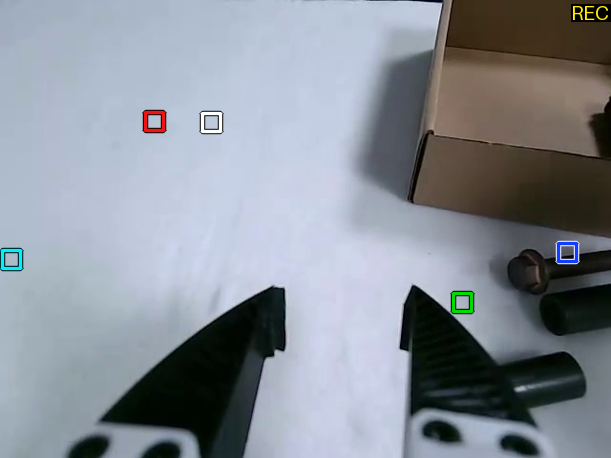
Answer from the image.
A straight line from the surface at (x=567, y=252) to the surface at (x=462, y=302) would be 2.6 inches long.
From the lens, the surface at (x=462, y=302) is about 8.0 inches away.
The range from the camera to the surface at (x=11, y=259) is 9.0 inches.
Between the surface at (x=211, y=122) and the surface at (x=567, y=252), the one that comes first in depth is the surface at (x=567, y=252).
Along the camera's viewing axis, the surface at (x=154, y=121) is 11.3 inches out.
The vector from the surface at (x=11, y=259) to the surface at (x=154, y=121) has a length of 4.7 inches.
